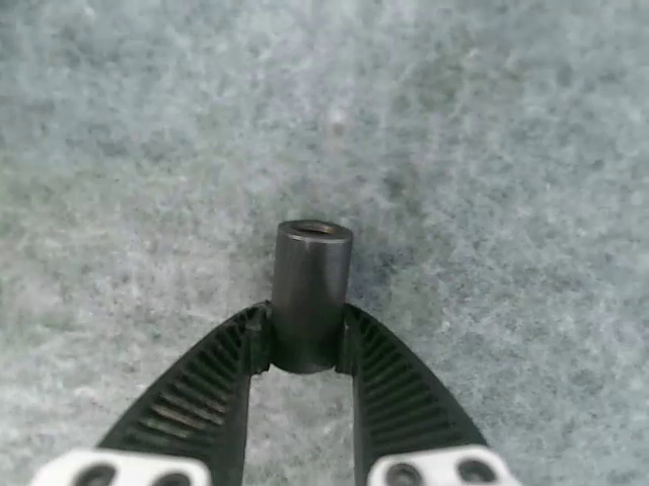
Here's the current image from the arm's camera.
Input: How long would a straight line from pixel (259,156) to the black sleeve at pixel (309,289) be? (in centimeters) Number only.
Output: 3.7
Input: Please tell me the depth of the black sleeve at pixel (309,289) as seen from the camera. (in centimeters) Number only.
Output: 10.7
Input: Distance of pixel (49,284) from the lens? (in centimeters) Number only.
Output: 12.5
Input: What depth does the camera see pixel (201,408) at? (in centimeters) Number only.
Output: 8.9
